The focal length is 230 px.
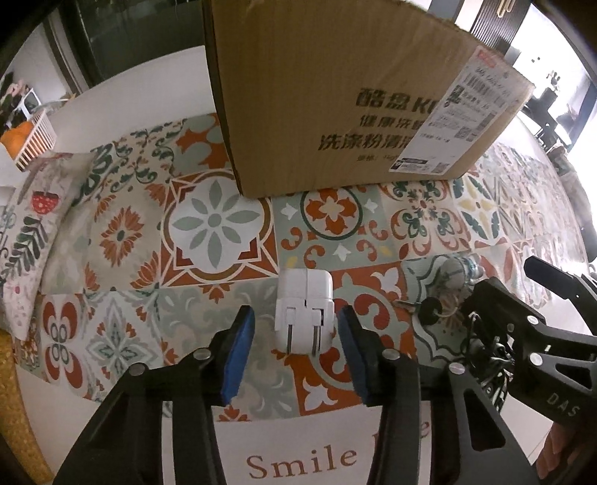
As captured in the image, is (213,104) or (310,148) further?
(213,104)

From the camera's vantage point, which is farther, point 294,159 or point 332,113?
point 294,159

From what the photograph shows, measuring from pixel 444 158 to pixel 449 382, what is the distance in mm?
180

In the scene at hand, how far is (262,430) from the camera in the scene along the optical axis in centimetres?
12.3

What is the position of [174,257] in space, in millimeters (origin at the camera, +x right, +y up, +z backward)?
(-93, -3, -158)

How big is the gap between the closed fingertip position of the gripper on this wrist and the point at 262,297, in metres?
0.033

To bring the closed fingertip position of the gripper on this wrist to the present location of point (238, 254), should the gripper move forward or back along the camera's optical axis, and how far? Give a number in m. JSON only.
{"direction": "forward", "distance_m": 0.032}

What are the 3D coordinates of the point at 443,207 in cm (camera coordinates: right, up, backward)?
(14.7, 4.6, -19.3)

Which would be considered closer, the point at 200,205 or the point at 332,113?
the point at 332,113

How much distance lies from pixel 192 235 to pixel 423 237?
0.192 meters

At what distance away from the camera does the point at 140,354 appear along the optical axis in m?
0.132

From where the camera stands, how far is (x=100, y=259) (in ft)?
0.497

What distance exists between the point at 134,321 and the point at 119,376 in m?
0.053

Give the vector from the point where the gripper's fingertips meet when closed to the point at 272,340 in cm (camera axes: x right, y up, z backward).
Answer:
(-1.5, -2.3, -1.5)

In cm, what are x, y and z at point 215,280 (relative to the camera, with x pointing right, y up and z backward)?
(-5.7, -1.9, -15.6)

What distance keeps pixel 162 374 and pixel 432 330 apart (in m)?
0.182

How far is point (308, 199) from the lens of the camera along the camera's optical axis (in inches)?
7.14

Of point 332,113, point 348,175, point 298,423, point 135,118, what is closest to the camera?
point 332,113

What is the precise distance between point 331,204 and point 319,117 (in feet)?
0.273

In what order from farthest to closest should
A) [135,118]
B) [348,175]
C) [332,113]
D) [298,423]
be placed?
[135,118] → [348,175] → [298,423] → [332,113]

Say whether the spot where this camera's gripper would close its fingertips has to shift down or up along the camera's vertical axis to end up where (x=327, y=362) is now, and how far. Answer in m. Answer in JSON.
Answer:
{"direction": "down", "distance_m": 0.039}

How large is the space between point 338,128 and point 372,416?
0.638 ft

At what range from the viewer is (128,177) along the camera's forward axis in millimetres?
180

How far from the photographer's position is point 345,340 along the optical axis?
10.0cm

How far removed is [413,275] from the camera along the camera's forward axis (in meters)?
0.166

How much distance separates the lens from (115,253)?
15.5cm

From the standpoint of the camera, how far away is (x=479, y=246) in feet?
0.598
